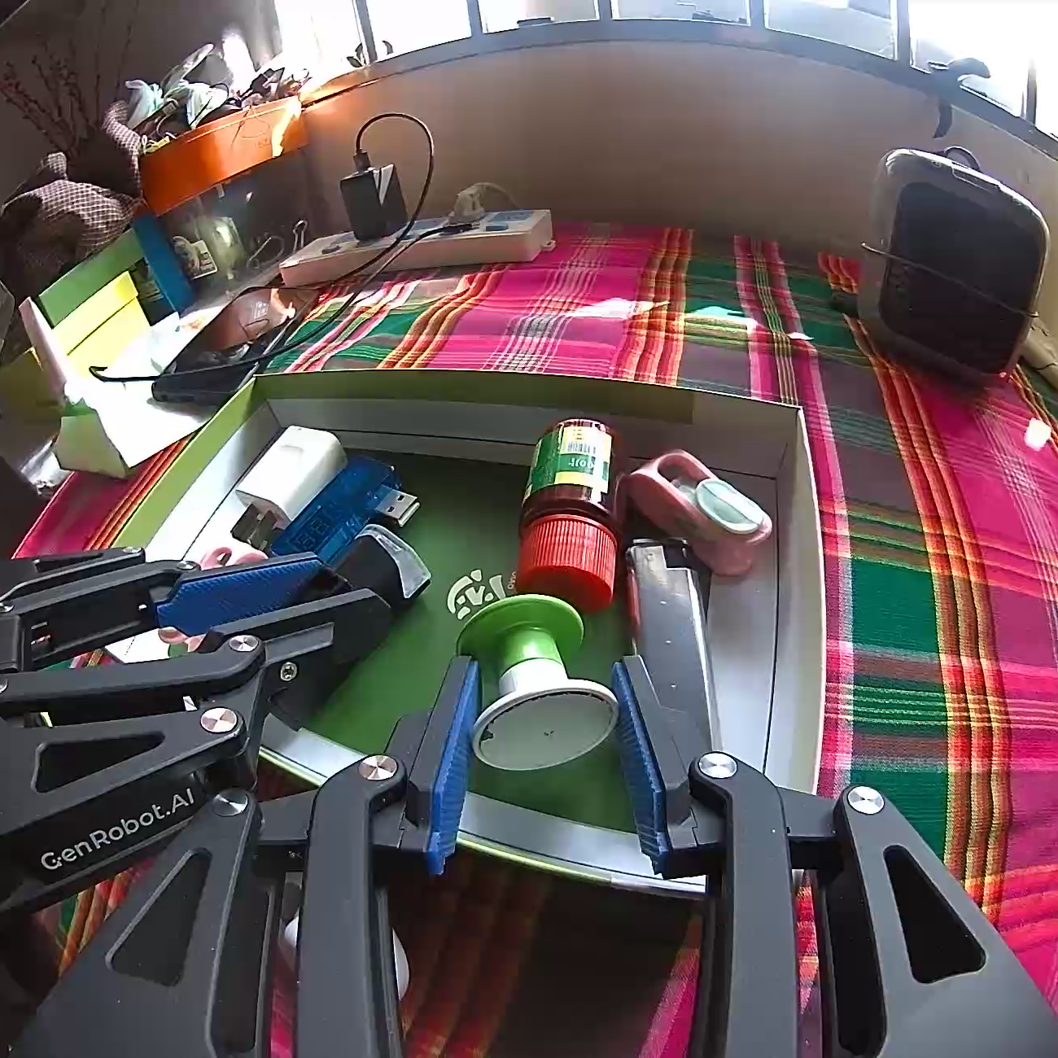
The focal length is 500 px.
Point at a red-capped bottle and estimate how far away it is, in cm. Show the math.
Pixel: (569, 531)
Endpoints: (522, 510), (615, 517)
Span in the image = sqrt((615 - 522)^2 + (517 - 510)^2) = 93 px
Real span: about 2.7 cm
Depth = focal length * real span / span in the image = 500 * 2.7 / 93 = 14.5 cm
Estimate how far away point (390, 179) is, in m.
0.34
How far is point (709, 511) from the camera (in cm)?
14.2
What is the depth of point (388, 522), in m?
0.17
